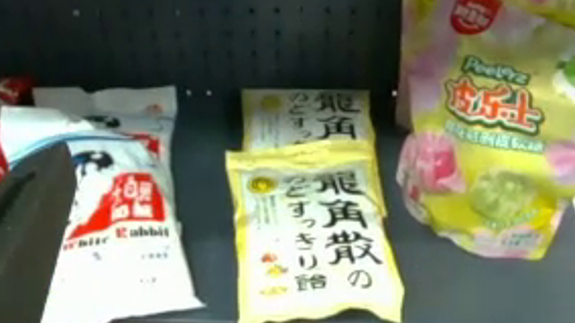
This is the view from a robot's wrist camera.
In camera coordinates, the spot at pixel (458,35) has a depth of 43.9 cm.
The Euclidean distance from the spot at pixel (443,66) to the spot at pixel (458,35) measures 2.1 cm.
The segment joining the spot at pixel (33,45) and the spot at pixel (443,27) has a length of 33.5 cm.
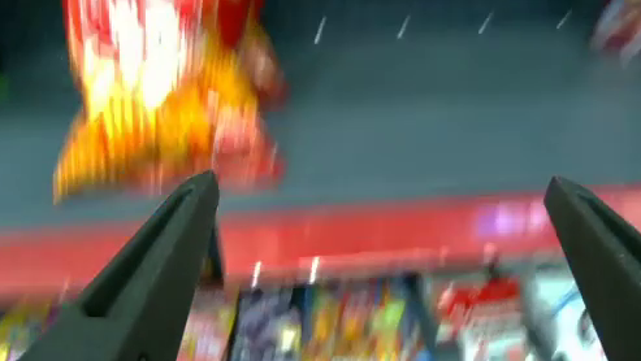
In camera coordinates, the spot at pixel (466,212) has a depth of 23.2 cm.
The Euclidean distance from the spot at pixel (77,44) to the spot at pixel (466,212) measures 23.4 cm.
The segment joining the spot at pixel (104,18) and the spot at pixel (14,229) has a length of 12.3 cm.
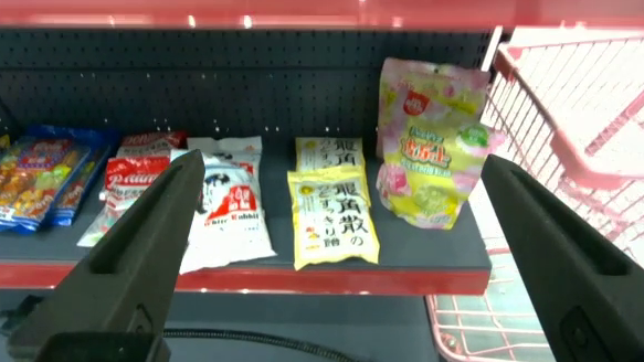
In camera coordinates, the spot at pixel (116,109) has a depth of 57.5 cm.
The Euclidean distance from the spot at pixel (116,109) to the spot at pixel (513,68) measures 57.7 cm.
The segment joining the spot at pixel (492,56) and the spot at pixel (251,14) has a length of 41.1 cm.
